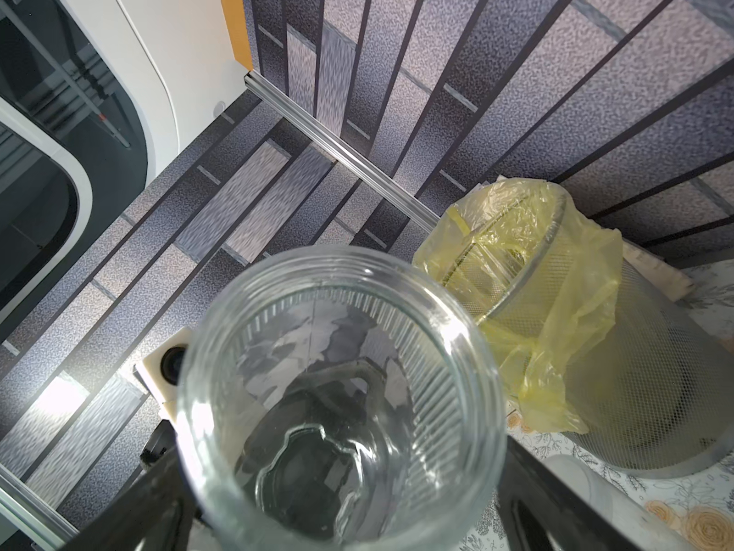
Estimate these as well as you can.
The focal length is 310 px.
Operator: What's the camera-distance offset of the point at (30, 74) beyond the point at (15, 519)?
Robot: around 81.6 cm
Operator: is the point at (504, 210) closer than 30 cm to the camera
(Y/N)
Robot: N
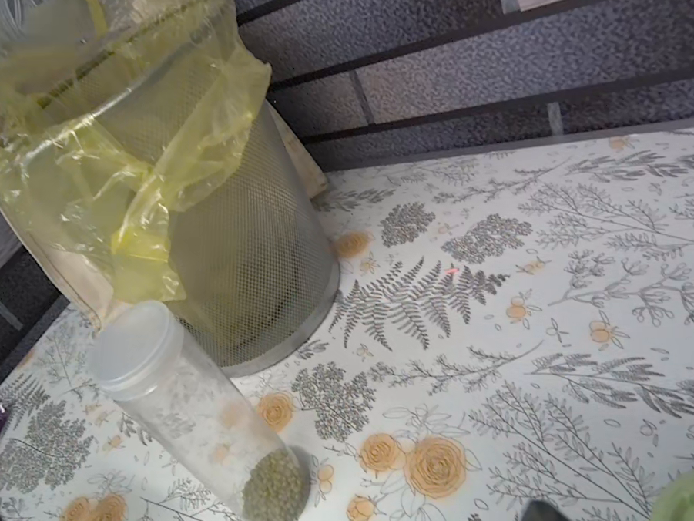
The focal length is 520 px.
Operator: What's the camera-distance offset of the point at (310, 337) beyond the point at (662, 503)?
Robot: around 19.0 cm
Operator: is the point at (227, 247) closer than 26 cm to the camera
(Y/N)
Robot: N
